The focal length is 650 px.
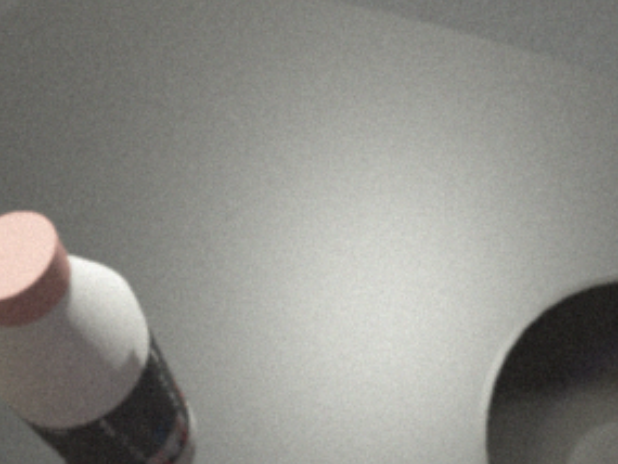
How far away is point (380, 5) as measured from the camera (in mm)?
2038

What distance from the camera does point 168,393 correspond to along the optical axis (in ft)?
0.722

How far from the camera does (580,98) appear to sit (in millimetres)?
391

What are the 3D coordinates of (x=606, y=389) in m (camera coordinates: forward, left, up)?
(0.251, -0.127, -0.067)

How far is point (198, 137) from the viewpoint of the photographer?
0.382m

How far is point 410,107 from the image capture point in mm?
390

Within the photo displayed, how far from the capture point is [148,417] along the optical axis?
0.207 m

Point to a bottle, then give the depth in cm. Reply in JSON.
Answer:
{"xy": [76, 361], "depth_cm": 17.4}

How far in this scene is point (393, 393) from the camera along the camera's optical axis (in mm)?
267

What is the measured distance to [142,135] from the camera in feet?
1.272
